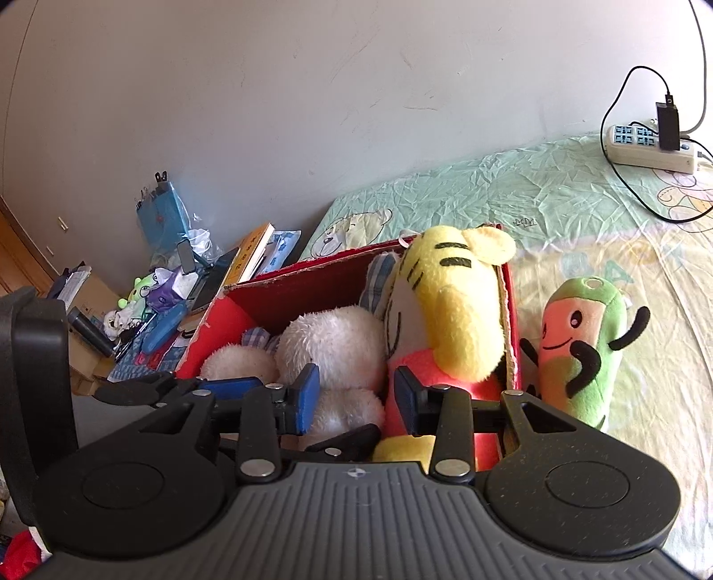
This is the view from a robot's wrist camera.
Along the viewing direction, how far away is the shared red box located at x=285, y=290 in cm? Digits only. 32.5
How much distance separates the camera from point x=263, y=303 in cm? Digits only. 35.0
Quick one: depth of the plain white wall located at x=311, y=89 in cm? Digits only. 56.3
Depth reading at the crinkled pale-green cartoon-print sheet located at x=512, y=196 in cm? Digits only. 44.8
Need depth of point x=370, y=375 from the camera. Answer in cm. Digits only. 19.2
Find the distance between point x=80, y=259 and the camera. Answer in cm. Digits only. 135.5
Is it point x=479, y=216 or point x=473, y=320 that's closer to the camera? point x=473, y=320
Checking: how far is point x=468, y=50 from my camera right now in cm? Digits only. 43.6
